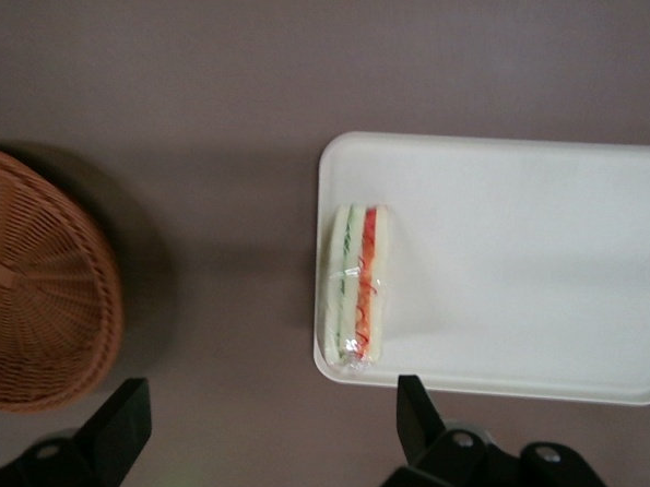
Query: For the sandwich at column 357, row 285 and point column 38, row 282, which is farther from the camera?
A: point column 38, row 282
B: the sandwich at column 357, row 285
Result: A
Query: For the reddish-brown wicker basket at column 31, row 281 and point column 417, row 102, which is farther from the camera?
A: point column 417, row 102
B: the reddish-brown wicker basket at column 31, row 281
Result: B
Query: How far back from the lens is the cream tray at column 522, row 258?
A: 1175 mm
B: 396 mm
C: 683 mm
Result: B
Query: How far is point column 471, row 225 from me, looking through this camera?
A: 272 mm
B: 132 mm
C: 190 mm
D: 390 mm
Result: D
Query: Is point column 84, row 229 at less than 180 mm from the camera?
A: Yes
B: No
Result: B
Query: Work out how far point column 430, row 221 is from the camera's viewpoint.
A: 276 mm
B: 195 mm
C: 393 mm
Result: C
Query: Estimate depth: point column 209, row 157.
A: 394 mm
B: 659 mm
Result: A
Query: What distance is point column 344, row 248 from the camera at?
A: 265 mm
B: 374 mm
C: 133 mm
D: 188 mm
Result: B
